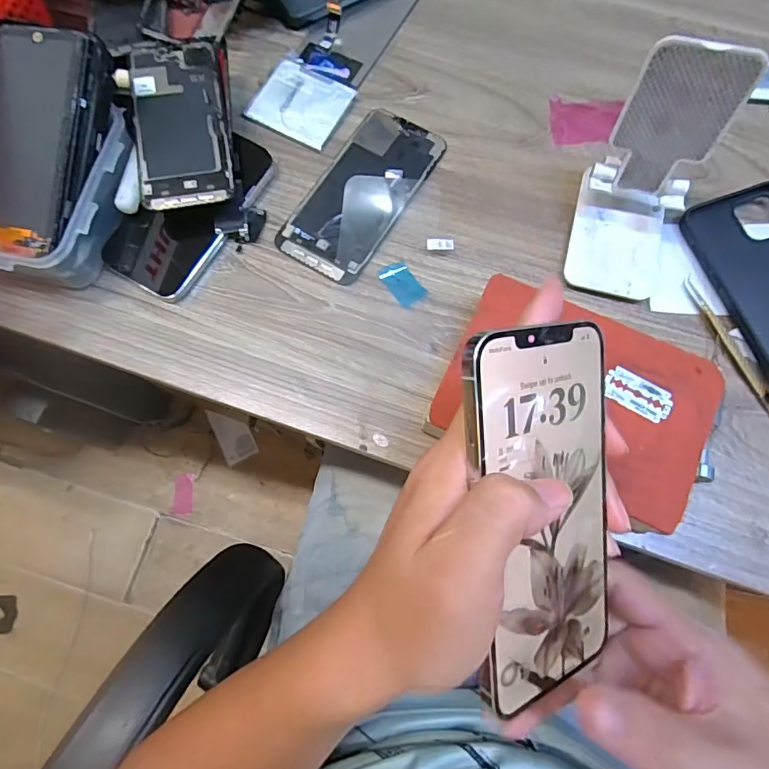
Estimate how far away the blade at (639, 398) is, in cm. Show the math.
Edge pixels: (605, 378), (671, 412)
True size across the line of sight ≈ 4.7 cm
Size in the image = √((671 - 605)² + (412 - 378)²) = 74 px
Focal length ≈ 480 px
Distance = focal length × true size / size in the image = 480 × 4.7 / 74 = 30.5 cm
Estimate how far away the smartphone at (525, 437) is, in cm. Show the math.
Edge pixels: (527, 325), (540, 699)
True size across the line of sight ≈ 15.7 cm
Size in the image = √((540 - 527)² + (699 - 325)²) = 374 px
Distance = focal length × true size / size in the image = 480 × 15.7 / 374 = 20.1 cm
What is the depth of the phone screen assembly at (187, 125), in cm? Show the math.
Edge pixels: (176, 44), (188, 207)
True size across the line of sight ≈ 12.5 cm
Size in the image = √((188 - 176)² + (207 - 44)²) = 163 px
Distance = focal length × true size / size in the image = 480 × 12.5 / 163 = 36.8 cm
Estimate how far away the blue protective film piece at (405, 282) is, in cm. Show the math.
Edge pixels: (387, 266), (417, 303)
True size across the line of sight ≈ 3.6 cm
Size in the image = √((417 - 387)² + (303 - 266)²) = 48 px
Distance = focal length × true size / size in the image = 480 × 3.6 / 48 = 36.0 cm
